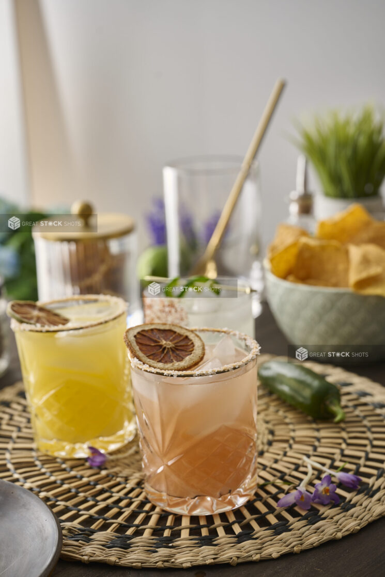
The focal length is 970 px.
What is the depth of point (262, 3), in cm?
122.2
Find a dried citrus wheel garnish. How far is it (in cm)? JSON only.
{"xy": [165, 346], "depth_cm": 63.5}
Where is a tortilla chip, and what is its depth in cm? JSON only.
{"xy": [344, 224], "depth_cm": 85.9}
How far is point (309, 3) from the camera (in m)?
1.148
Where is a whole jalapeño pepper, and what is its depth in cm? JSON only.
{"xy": [303, 389], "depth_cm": 74.3}
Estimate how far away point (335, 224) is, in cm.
86.0
